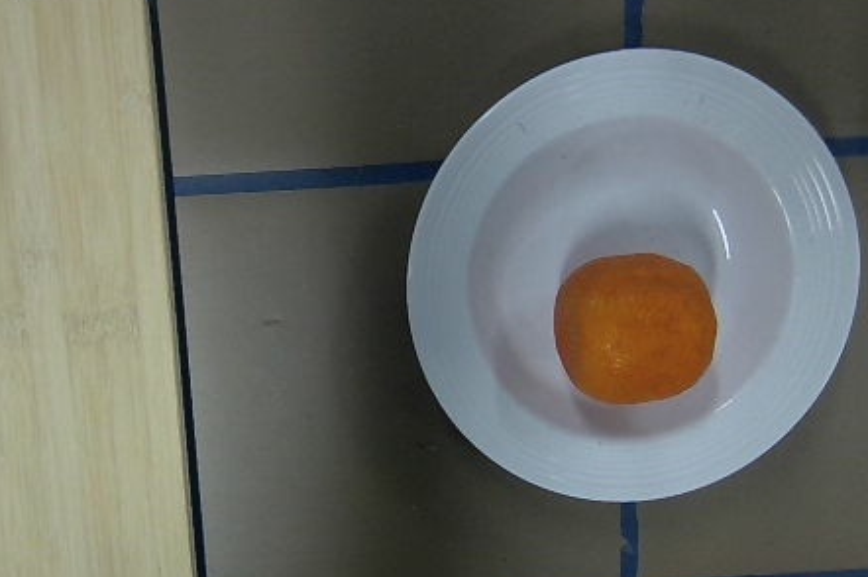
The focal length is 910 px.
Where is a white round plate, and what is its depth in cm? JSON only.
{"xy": [662, 152], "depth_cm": 44.9}
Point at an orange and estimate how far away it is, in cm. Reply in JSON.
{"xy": [637, 322], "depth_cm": 41.1}
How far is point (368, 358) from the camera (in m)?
0.485
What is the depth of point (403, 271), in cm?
47.6
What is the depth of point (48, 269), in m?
0.465
